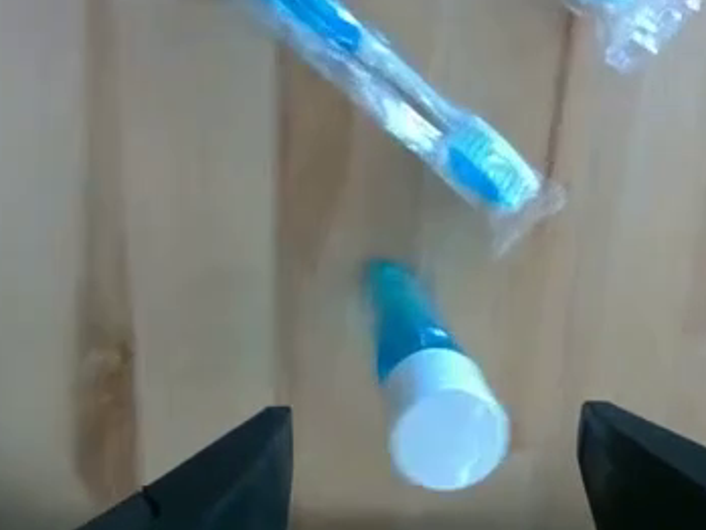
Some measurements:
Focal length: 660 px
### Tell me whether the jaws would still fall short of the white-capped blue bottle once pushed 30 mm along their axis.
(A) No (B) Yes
(A) No

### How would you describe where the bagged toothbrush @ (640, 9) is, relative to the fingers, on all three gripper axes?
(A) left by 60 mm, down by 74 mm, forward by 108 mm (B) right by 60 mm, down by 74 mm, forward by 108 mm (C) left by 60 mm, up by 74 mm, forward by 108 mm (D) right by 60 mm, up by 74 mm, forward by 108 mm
(D) right by 60 mm, up by 74 mm, forward by 108 mm

